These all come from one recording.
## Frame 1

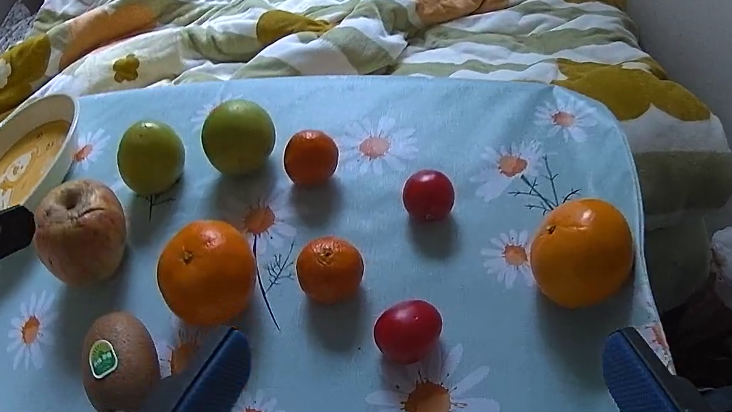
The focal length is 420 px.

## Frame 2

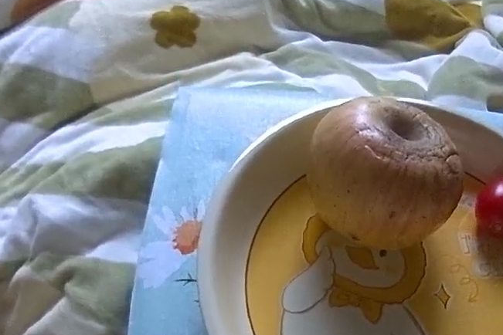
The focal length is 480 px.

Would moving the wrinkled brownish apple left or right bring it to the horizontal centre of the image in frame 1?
right
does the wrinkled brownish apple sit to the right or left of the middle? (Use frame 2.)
right
